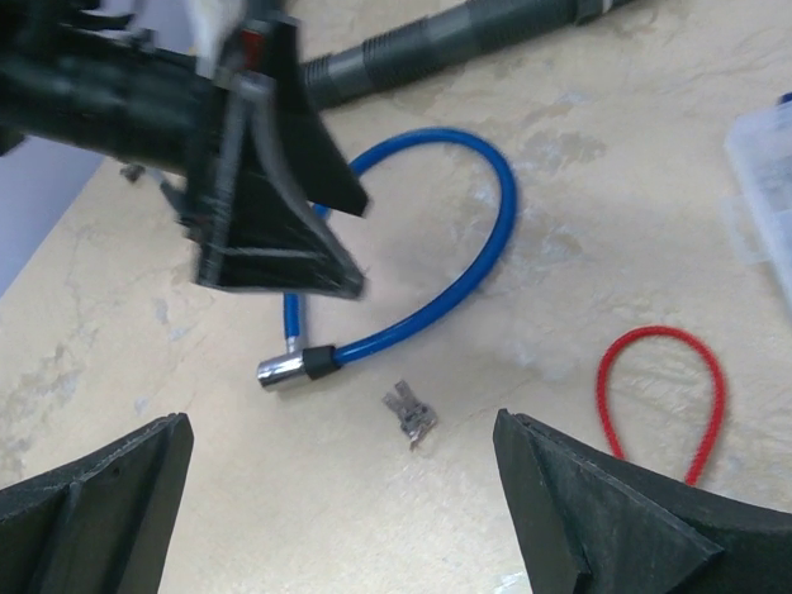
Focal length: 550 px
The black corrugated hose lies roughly 42.3 centimeters from the fingertips.
